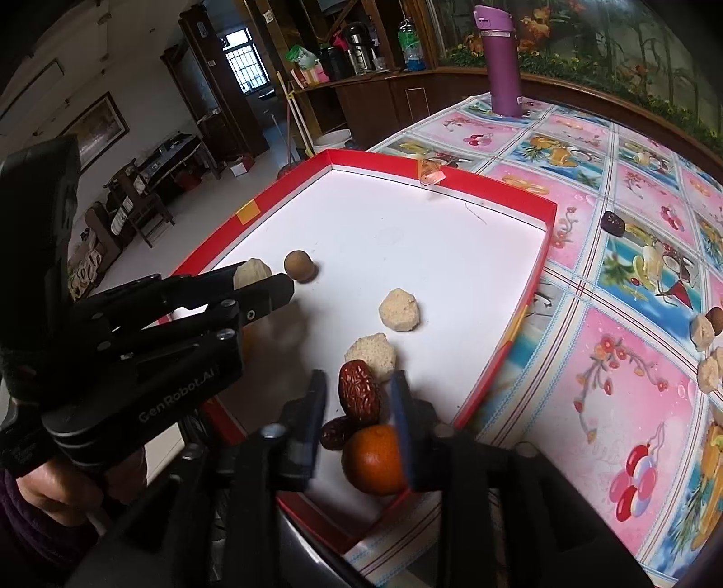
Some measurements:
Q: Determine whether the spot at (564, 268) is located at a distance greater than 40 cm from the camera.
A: no
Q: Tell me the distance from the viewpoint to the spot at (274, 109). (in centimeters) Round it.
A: 348 cm
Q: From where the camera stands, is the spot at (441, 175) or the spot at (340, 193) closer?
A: the spot at (441, 175)
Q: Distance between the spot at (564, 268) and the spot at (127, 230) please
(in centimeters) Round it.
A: 438 cm
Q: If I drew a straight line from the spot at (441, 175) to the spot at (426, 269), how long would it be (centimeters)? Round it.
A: 9 cm
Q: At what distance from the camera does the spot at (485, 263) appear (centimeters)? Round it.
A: 18 cm
